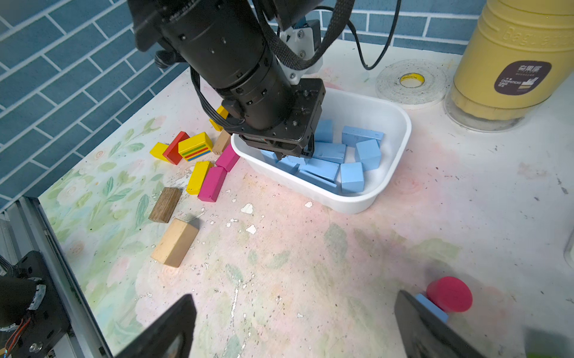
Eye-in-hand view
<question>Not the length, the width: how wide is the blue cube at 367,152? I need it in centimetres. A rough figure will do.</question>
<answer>4</answer>
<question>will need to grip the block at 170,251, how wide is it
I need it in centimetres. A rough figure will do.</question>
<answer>4</answer>
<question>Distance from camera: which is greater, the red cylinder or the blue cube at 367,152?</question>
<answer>blue cube</answer>
